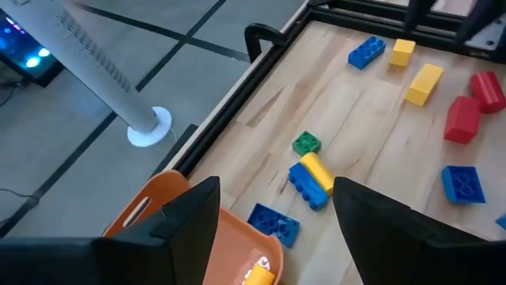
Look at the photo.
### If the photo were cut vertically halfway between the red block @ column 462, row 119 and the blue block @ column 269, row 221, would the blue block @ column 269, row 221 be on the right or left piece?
left

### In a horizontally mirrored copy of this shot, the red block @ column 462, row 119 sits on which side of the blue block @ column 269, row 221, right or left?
left

